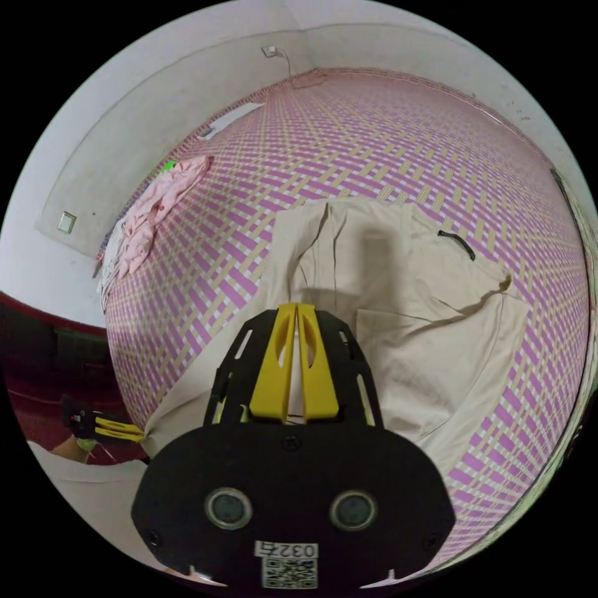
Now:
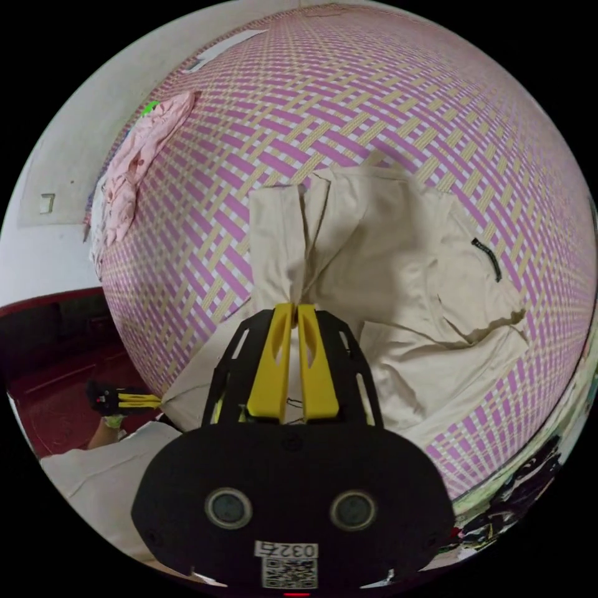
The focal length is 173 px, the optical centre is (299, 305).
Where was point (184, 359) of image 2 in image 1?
[175, 379]
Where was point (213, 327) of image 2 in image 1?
[209, 339]
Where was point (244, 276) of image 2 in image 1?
[244, 289]
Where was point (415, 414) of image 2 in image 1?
[439, 412]
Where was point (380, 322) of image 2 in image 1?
[373, 310]
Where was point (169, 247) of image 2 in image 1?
[179, 274]
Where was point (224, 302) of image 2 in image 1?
[223, 314]
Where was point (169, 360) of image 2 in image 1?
[159, 384]
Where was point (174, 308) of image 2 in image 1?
[174, 327]
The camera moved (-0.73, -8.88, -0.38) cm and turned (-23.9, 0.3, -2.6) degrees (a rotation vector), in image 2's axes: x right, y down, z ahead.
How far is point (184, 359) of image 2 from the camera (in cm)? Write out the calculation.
Same point in image 1: (175, 379)
Lens distortion: too large to triangulate
Depth ≈ 28.2 cm
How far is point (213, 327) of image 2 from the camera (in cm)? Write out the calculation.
Same point in image 1: (209, 339)
Lens distortion: too large to triangulate
Depth ≈ 24.8 cm
